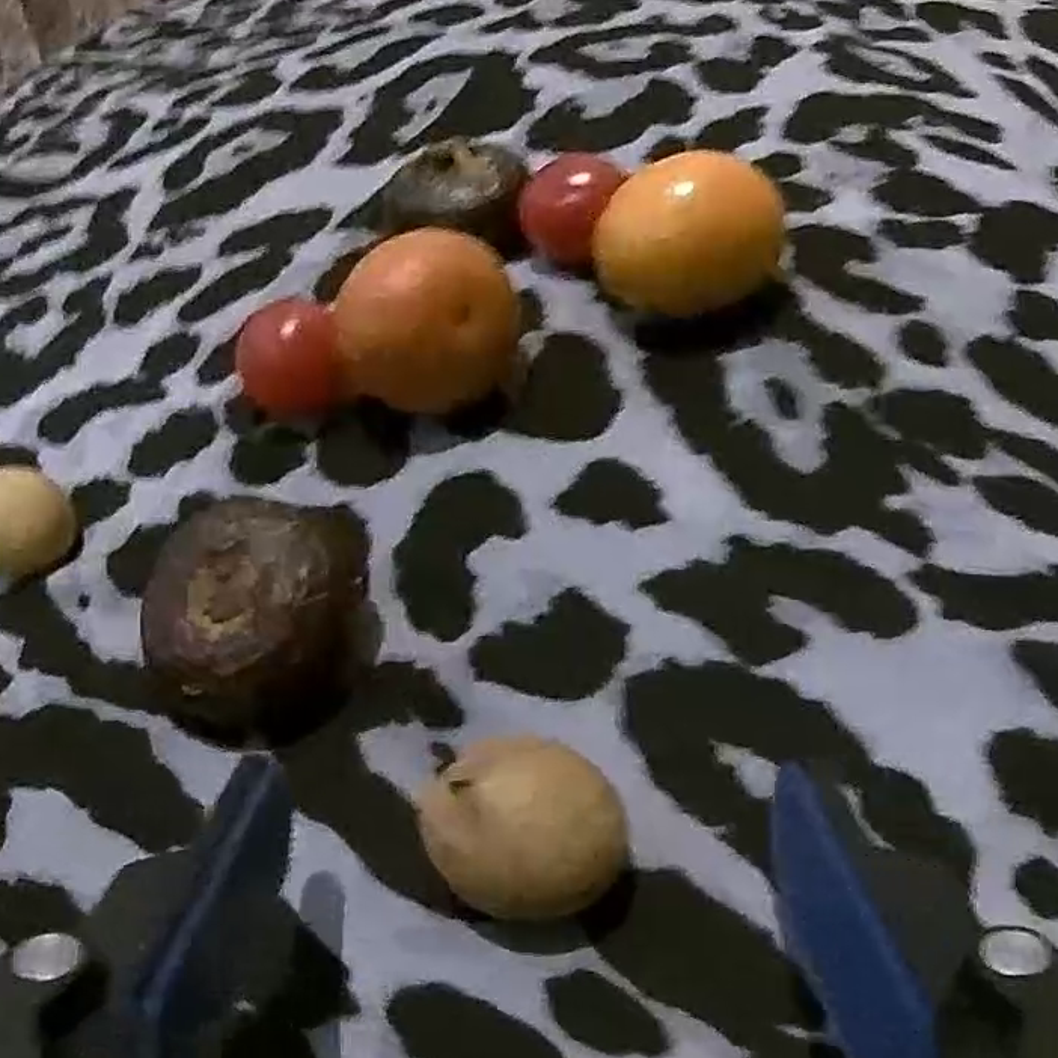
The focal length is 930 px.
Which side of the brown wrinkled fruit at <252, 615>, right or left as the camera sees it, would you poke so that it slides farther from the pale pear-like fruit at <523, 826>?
right
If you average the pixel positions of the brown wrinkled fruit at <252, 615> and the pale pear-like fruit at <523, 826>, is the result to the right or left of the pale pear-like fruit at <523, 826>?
left
